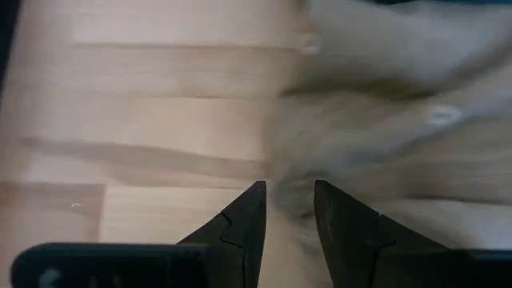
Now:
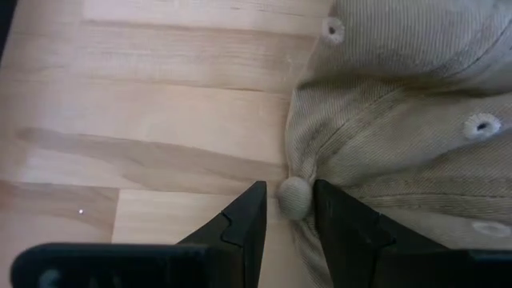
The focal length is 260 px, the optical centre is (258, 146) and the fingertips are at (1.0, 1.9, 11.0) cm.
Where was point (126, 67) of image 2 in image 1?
[107, 85]
